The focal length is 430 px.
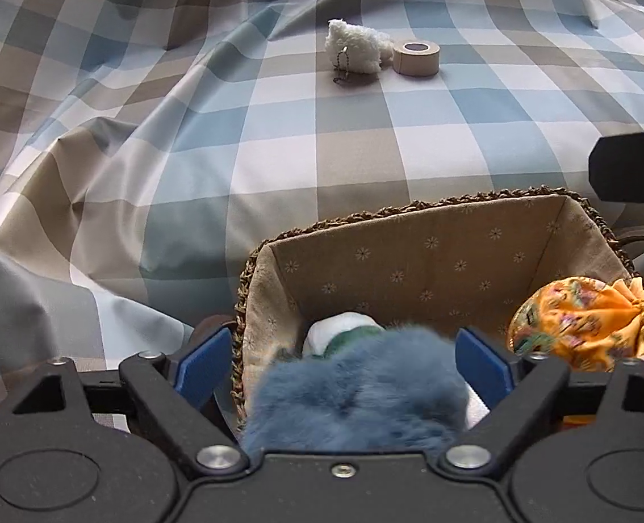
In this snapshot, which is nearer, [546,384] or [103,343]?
[546,384]

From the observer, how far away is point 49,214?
249 millimetres

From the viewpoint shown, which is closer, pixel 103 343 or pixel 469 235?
pixel 103 343

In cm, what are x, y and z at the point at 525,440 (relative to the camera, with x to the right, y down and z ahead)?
(3.5, 3.2, 6.4)

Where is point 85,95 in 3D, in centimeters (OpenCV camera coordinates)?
(-28.0, -18.8, 41.3)

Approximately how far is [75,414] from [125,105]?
0.433 metres

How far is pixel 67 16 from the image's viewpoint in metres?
0.447

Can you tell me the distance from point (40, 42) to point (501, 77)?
57.9 centimetres

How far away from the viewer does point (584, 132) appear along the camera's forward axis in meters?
0.303

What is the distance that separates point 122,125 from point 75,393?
1.118ft

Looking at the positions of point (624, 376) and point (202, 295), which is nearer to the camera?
point (624, 376)

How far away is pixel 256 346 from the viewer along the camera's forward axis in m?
0.218

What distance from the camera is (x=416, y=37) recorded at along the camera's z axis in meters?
0.460

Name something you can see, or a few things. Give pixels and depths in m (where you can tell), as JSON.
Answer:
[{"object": "checked cloth", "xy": [285, 159], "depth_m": 0.310}, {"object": "orange embroidered pouch", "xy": [592, 326], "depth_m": 0.161}, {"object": "tape roll", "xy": [417, 58], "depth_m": 0.368}, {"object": "blue fluffy scrunchie", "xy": [356, 397]}, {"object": "lined basket", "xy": [421, 255], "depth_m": 0.273}, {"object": "white plush", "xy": [356, 45], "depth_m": 0.360}]

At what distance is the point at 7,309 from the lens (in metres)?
0.162

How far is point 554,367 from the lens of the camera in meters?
0.086

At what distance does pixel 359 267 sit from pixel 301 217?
0.165 ft

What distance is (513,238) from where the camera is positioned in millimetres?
271
